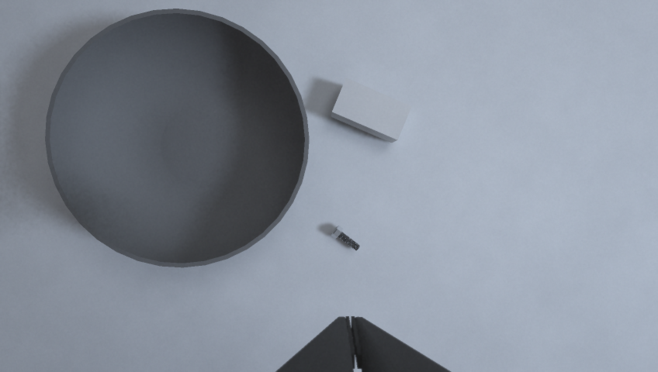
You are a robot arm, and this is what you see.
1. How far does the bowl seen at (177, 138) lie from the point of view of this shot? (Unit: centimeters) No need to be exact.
The camera is 22cm from the bowl seen at (177, 138).
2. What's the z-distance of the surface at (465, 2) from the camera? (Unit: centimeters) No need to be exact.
Approximately 23cm.
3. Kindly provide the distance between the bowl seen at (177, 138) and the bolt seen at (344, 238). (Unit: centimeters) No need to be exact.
That's roughly 16cm.
